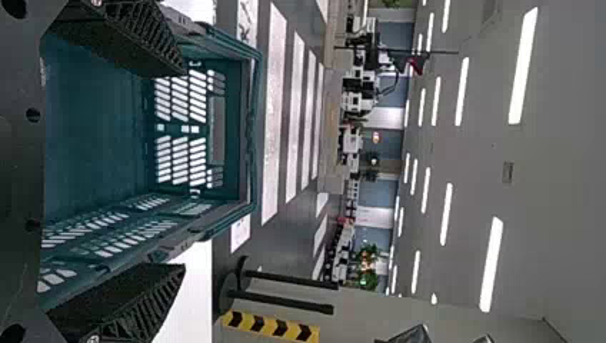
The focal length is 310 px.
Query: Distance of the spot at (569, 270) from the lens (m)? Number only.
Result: 2.5
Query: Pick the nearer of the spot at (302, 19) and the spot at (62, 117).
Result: spot at (62, 117)
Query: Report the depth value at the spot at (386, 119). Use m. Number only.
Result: 14.1
